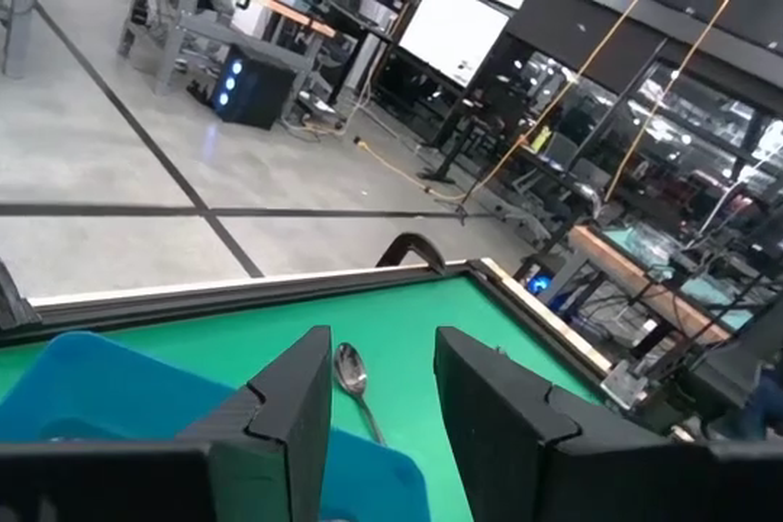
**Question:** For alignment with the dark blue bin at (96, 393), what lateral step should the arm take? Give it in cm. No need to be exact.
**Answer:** 16 cm to the left.

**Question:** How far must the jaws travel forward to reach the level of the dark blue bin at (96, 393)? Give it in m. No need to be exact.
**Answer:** 0.15 m.

